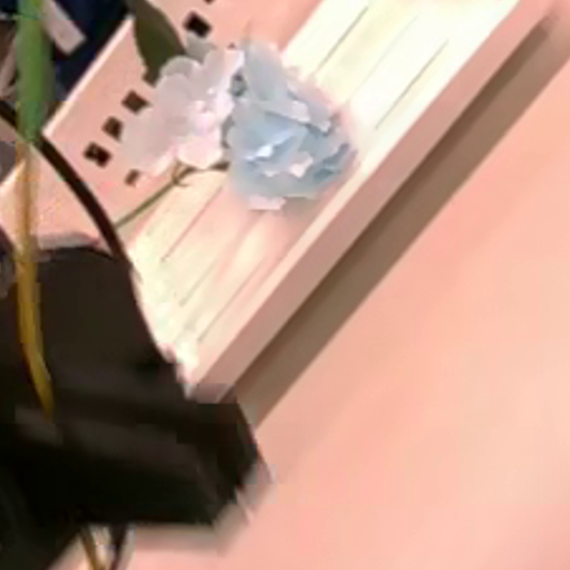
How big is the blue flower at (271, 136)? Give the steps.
True span ≈ 7.6 cm
Opposite edges: (235, 100), (324, 189)
Apparent span = √((324 − 235)² + (189 − 100)²) = 126 px
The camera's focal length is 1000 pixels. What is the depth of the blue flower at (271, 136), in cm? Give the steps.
Depth = focal length × true span / apparent span = 1000 × 7.6 / 126 = 60.3 cm
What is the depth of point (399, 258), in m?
0.55
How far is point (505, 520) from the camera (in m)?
0.41
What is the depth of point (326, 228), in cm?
54.5
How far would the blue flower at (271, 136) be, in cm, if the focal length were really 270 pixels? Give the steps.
Depth = focal length × true span / apparent span = 270 × 7.6 / 126 = 16.3 cm
